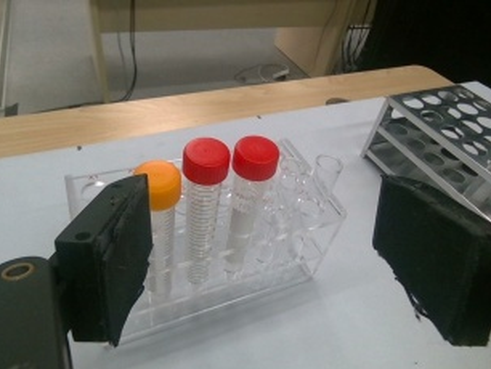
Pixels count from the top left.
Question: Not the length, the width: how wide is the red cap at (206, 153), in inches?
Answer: 0.8

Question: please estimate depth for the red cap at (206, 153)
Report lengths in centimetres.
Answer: 15.2

